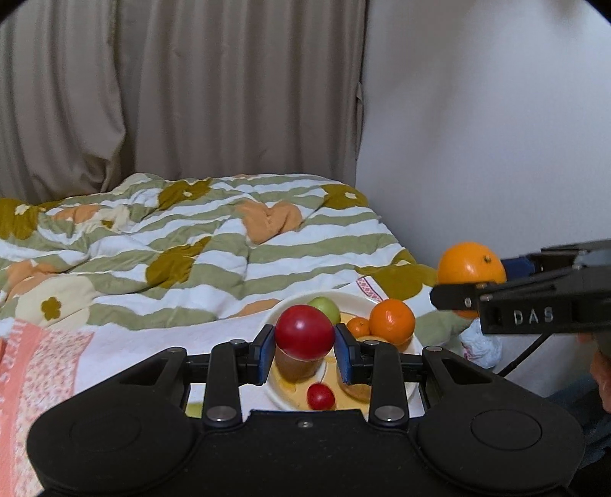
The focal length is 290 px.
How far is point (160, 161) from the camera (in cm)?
118.5
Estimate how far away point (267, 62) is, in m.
1.032
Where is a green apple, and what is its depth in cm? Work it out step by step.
Position in the image: (334, 309)
Endpoints: (314, 298), (340, 318)
Size in pixels = sqrt((340 - 314)^2 + (318 - 298)^2) = 33 px
Real size ≈ 4.2 cm
Depth = focal length * real size / size in pixels = 290 * 4.2 / 33 = 36.9 cm
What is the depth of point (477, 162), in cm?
69.6
